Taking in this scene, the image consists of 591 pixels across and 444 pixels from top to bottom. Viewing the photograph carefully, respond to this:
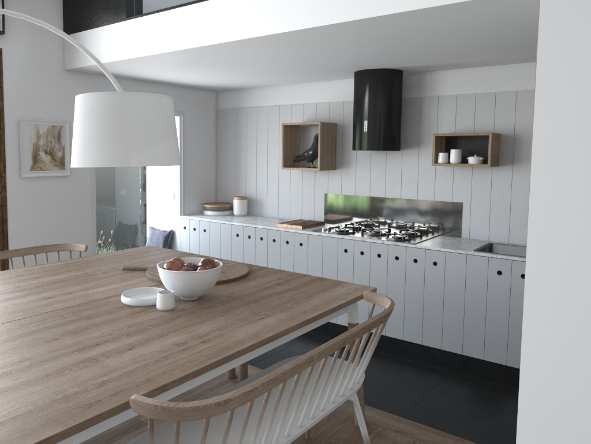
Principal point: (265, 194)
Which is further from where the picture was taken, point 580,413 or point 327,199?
point 327,199

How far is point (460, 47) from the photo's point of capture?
3363 millimetres

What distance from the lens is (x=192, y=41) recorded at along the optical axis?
11.3 ft

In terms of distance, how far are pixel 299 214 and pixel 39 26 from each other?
2937mm

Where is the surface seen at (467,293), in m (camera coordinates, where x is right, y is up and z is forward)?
(1.47, -0.72, 3.71)

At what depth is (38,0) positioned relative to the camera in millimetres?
4215

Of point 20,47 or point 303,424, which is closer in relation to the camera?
point 303,424

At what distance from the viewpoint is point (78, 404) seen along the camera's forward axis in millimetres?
1429

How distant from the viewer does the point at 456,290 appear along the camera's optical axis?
3.76m

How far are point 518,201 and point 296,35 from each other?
7.42 feet

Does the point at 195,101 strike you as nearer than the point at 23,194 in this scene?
No

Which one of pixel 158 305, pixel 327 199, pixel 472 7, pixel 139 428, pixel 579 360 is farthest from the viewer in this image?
pixel 327 199

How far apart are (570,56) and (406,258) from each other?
3.56 metres

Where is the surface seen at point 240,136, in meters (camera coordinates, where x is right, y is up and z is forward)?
(-0.29, 0.65, 5.73)

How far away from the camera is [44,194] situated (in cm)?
435

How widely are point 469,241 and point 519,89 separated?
48.8 inches

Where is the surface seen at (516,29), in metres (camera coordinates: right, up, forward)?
(1.40, 0.92, 2.85)

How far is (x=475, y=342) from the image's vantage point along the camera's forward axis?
3.70 meters

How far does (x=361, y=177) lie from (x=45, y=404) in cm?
379

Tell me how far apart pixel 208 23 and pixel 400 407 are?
2.75 m

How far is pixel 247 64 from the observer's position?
4.08m

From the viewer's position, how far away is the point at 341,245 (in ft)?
14.3

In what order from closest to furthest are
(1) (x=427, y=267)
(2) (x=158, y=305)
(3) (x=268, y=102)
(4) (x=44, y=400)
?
1. (4) (x=44, y=400)
2. (2) (x=158, y=305)
3. (1) (x=427, y=267)
4. (3) (x=268, y=102)
